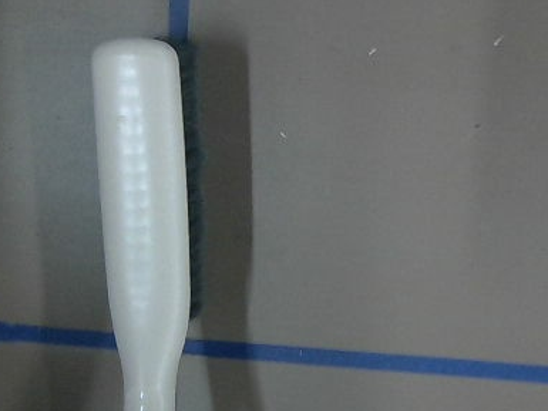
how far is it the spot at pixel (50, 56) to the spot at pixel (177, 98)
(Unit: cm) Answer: About 9 centimetres apart.
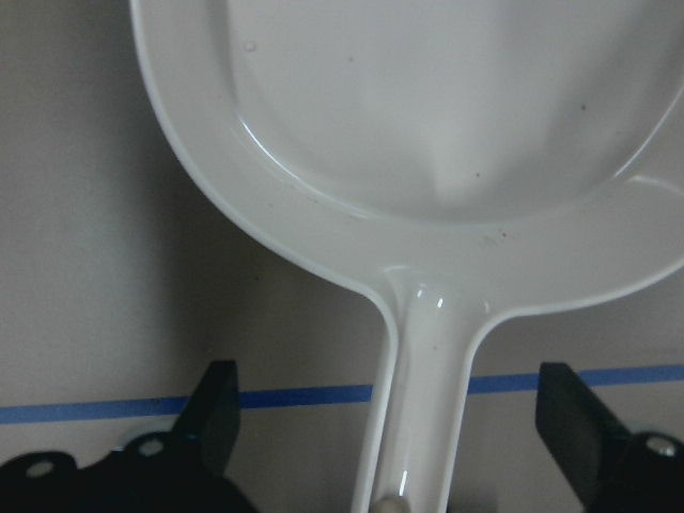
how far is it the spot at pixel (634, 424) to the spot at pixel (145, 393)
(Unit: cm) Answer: About 25 centimetres apart.
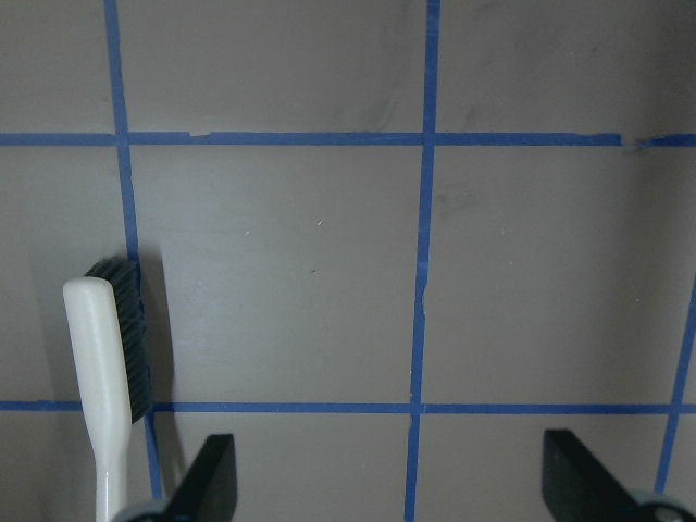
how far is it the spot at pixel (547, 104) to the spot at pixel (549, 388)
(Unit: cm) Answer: About 25 centimetres apart.
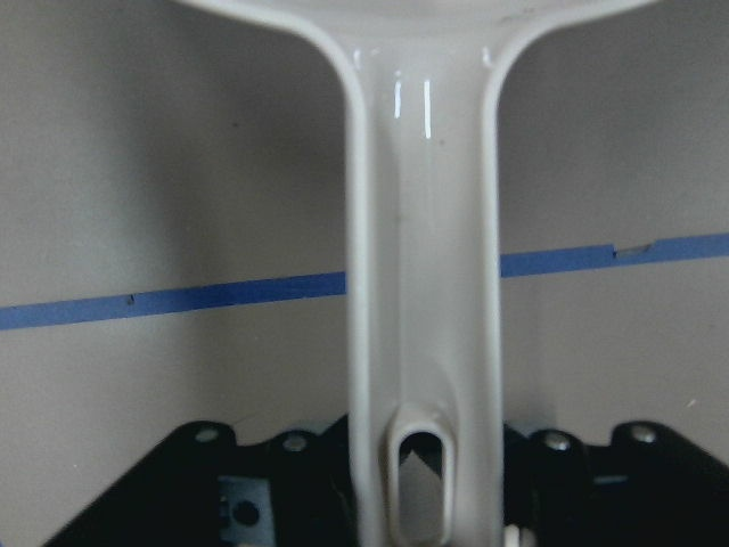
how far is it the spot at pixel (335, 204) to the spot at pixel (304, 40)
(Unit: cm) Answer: About 6 centimetres apart.
